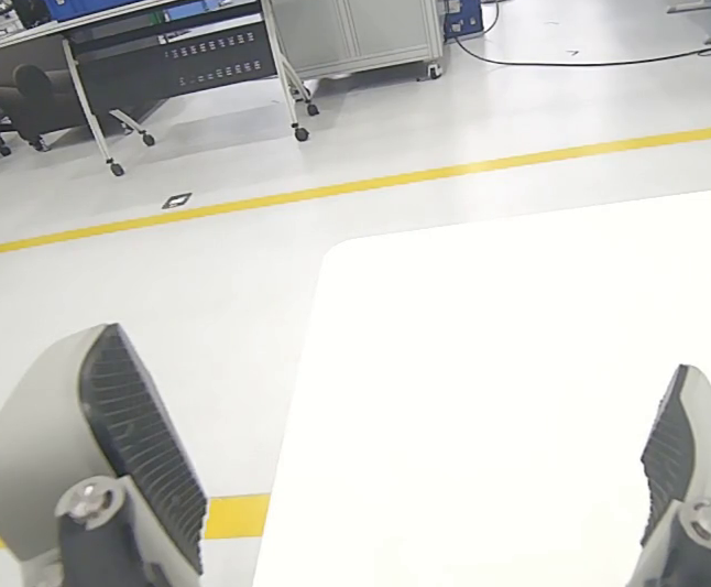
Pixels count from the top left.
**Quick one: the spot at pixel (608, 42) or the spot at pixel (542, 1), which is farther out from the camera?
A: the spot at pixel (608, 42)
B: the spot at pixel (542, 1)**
B

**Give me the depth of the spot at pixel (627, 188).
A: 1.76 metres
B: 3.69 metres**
A

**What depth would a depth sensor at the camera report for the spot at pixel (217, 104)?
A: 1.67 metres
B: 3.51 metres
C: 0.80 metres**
B

